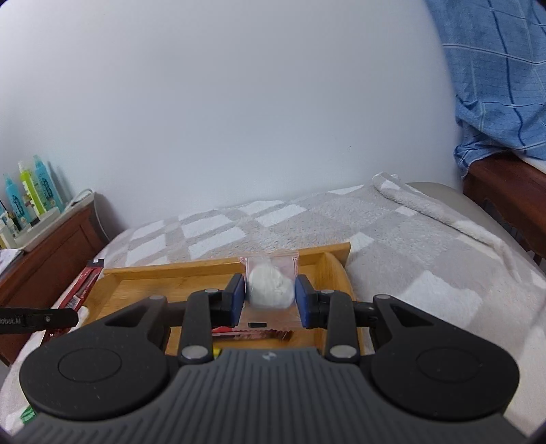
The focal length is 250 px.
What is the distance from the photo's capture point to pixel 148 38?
42.1 cm

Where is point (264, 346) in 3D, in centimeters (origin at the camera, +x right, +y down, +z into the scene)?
(-0.4, 11.0, 20.0)

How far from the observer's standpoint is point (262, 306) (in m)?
0.131

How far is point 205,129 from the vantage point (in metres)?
0.525

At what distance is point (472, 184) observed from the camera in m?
0.397

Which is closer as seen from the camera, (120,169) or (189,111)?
(189,111)

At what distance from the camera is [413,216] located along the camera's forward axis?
344mm

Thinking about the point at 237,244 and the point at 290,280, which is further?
the point at 237,244

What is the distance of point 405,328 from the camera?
0.063 metres

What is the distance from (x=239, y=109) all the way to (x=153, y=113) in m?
0.208

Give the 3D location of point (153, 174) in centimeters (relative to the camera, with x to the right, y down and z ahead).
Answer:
(-29.6, -11.1, 59.3)

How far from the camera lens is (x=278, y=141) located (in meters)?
0.521

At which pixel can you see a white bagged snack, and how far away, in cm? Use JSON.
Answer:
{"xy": [271, 285], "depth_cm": 13.4}

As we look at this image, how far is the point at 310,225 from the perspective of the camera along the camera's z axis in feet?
1.288

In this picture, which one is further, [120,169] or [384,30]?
[120,169]

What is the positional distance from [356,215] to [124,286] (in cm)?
38.0

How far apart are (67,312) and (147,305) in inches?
6.92

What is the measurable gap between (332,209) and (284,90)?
0.839 ft
